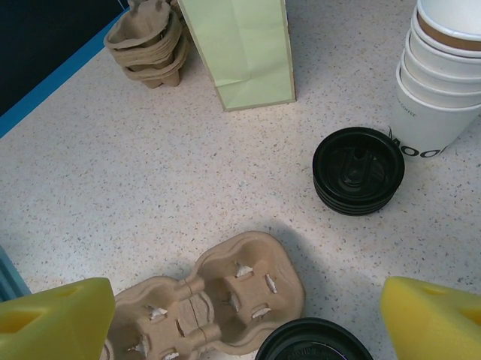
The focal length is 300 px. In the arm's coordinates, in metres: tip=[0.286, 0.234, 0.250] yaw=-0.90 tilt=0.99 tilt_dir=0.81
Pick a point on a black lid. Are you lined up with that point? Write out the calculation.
Black lid: pixel (358, 163)
Going straight down, the gripper lands at: (286, 323)
Gap right in the picture ≈ 0.086 m
Gap up in the picture ≈ 0.159 m
Picture right, in the arm's axes = (cos(yaw), sin(yaw)) = (cos(-0.90), sin(-0.90)) = (0.622, -0.783)
Picture up, in the arm's axes = (-sin(yaw), cos(yaw)) = (0.783, 0.622)
Move = gap right × picture right + gap up × picture up = 0.086 × (0.622, -0.783) + 0.159 × (0.783, 0.622) = (0.178, 0.032) m
Goal = tip + move = (0.286, 0.234) + (0.178, 0.032) = (0.464, 0.266) m
Length of the move = √(0.178² + 0.032²) = 0.181 m
Lined up (within 0.02 m)? 0.181 ≥ 0.02, so no
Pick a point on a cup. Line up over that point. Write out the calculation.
Cup: pixel (425, 127)
Going straight down, the gripper lands at: (286, 323)
Gap right in the picture ≈ 0.146 m
Gap up in the picture ≈ 0.168 m
Picture right, in the arm's axes = (cos(yaw), sin(yaw)) = (cos(-0.90), sin(-0.90)) = (0.622, -0.783)
Picture up, in the arm's axes = (-sin(yaw), cos(yaw)) = (0.783, 0.622)
Move = gap right × picture right + gap up × picture up = 0.146 × (0.622, -0.783) + 0.168 × (0.783, 0.622) = (0.222, -0.010) m
Goal = tip + move = (0.286, 0.234) + (0.222, -0.010) = (0.508, 0.224) m
Length of the move = √(0.222² + (-0.010)²) = 0.222 m
Lined up before the move (within 0.02 m)? 0.222 ≥ 0.02, so no
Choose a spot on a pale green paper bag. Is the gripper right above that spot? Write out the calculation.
Pale green paper bag: pixel (241, 35)
Going straight down, the gripper lands at: (286, 323)
Gap right in the picture ≈ -0.024 m
Gap up in the picture ≈ 0.297 m
Picture right, in the arm's axes = (cos(yaw), sin(yaw)) = (cos(-0.90), sin(-0.90)) = (0.622, -0.783)
Picture up, in the arm's axes = (-sin(yaw), cos(yaw)) = (0.783, 0.622)
Move = gap right × picture right + gap up × picture up = -0.024 × (0.622, -0.783) + 0.297 × (0.783, 0.622) = (0.218, 0.204) m
Goal = tip + move = (0.286, 0.234) + (0.218, 0.204) = (0.504, 0.438) m
Length of the move = √(0.218² + 0.204²) = 0.299 m
Lined up (within 0.02 m)? 0.299 ≥ 0.02, so no
